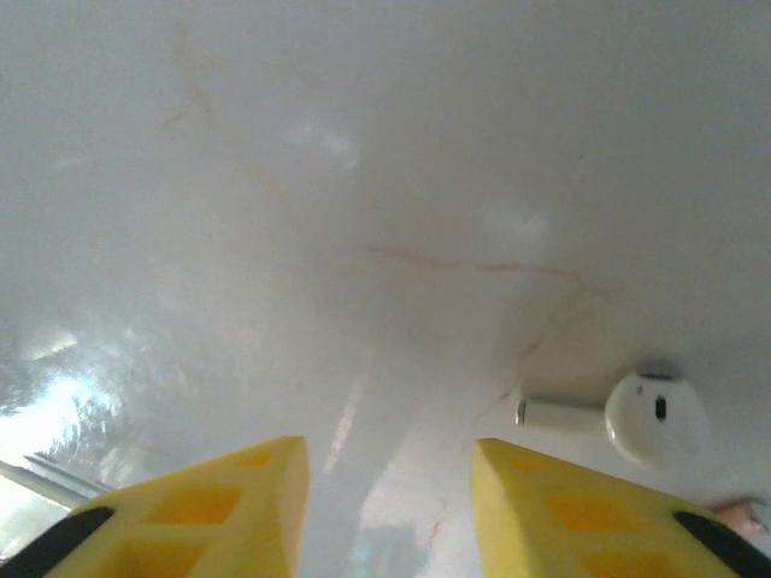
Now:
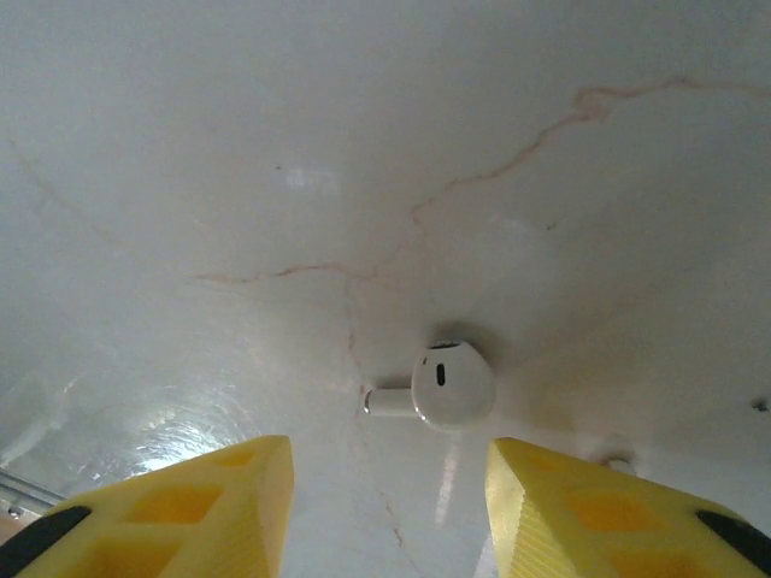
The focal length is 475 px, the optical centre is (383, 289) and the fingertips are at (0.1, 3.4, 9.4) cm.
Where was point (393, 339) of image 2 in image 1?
[587, 356]
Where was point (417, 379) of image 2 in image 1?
[622, 407]
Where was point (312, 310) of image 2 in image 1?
[504, 310]
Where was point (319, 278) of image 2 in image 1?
[540, 282]
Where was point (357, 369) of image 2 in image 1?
[513, 376]
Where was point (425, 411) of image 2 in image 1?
[626, 441]
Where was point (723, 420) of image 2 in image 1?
out of view
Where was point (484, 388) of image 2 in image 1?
[703, 430]
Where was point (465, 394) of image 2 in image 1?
[687, 435]
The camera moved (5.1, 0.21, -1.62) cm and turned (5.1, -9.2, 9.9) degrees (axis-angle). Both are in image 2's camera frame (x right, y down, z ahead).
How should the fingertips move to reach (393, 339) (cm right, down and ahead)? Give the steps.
Match in image 1: (587, 356)
Lens distortion: small
With the camera's turn undone = (587, 356) rotated by (-5.1, 9.2, -9.9) degrees = (702, 361)
Parallax in x = 702 - 393 = 309 px
Pixels from centre = 702 - 383 = 319 px
Depth = (focal length * move right - pixels from centre * move ahead) / parallax = (475 * 5.1 - 319 * (-1.62)) / 309 = (2422.5 - (-516.78)) / 309 = 2939.28 / 309 = 9.5 cm
Right of the camera = (x - centre x) * depth / focal length = (393 - 383) * 9.5 / 475 = 0.2 cm
Down from the camera = (y - centre y) * depth / focal length = (339 - 289) * 9.5 / 475 = 1.0 cm
Offset = (right, down, depth) - fingertips = (0.2, 1.0, 9.5) - (0.1, 3.4, 9.4) = (0.1, -2.4, 0.1) cm
Is that point where the fingertips would close? no
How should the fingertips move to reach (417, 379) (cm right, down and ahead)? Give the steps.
Match in image 1: (622, 407)
Lens distortion: small
With the camera's turn undone = (622, 407) rotated by (-5.1, 9.2, -9.9) degrees = (758, 412)
Parallax in x = 758 - 417 = 341 px
Pixels from centre = 758 - 383 = 375 px
Depth = (focal length * move right - pixels from centre * move ahead) / parallax = (475 * 5.1 - 375 * (-1.62)) / 341 = (2422.5 - (-607.5)) / 341 = 3030 / 341 = 8.9 cm
Right of the camera = (x - centre x) * depth / focal length = (417 - 383) * 8.9 / 475 = 0.6 cm
Down from the camera = (y - centre y) * depth / focal length = (379 - 289) * 8.9 / 475 = 1.7 cm
Offset = (right, down, depth) - fingertips = (0.6, 1.7, 8.9) - (0.1, 3.4, 9.4) = (0.5, -1.7, -0.5) cm
Is that point where the fingertips would close? maybe
